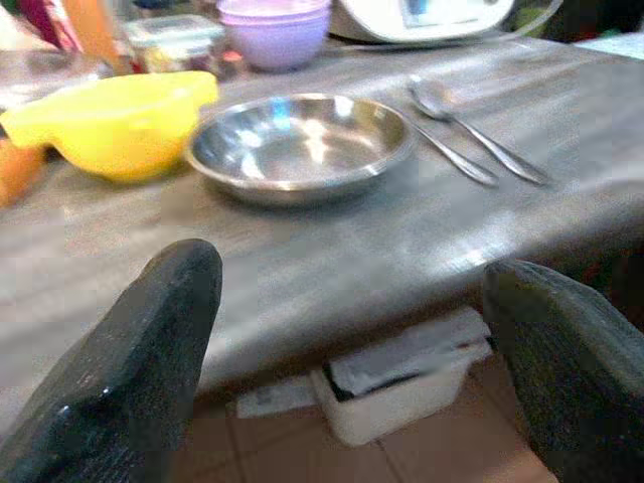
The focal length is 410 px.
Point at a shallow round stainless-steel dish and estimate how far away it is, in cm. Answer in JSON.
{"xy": [303, 148], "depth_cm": 31.6}
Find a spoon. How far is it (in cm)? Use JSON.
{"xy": [430, 105], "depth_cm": 37.9}
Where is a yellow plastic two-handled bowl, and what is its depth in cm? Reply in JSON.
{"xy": [122, 128], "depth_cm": 27.9}
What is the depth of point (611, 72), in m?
0.429
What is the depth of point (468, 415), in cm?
87.1
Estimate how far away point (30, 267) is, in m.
0.235
